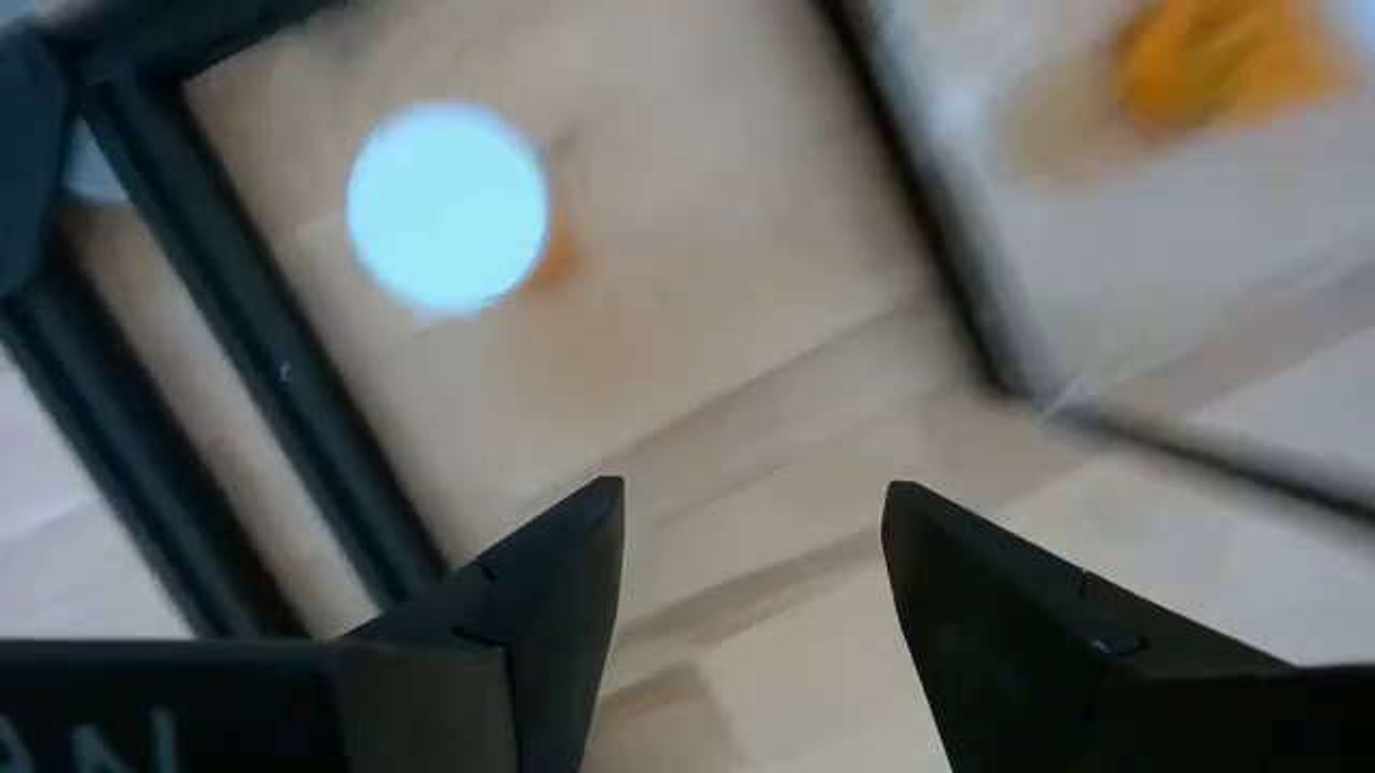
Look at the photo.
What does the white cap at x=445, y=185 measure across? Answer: 1.8 in
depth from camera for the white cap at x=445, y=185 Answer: 6.1 in
